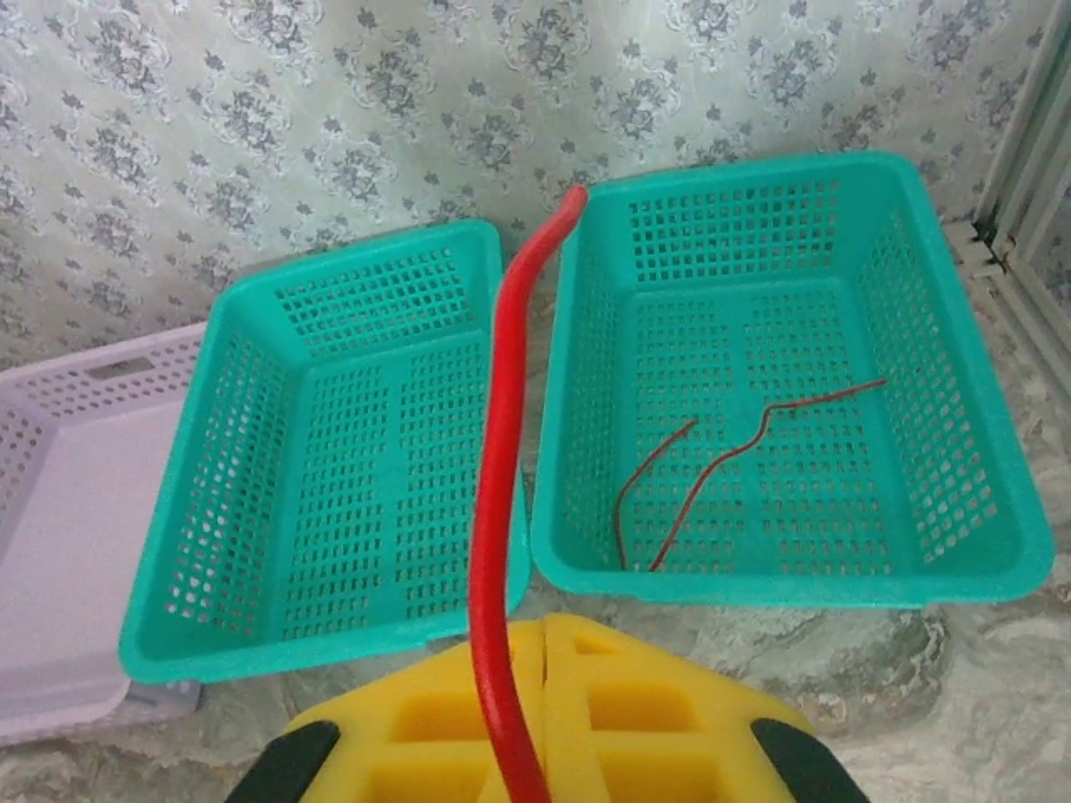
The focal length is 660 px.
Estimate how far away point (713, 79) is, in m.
0.486
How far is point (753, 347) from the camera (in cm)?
54.1
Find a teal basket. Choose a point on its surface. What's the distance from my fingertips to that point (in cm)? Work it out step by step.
Where the fingertips would meet: at (545, 649), depth ≈ 9.3 cm
Teal basket: at (727, 291), depth ≈ 58.0 cm
Ahead = object depth − fingertip depth = 58.0 − 9.3 = 48.7 cm
Right of the fingertips ≈ 16.7 cm
Down from the fingertips ≈ -13.4 cm
Distance = √(ahead² + right² + down²) = √(48.7² + 16.7² + (-13.4)²) = 53.2 cm
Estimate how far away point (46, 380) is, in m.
0.626
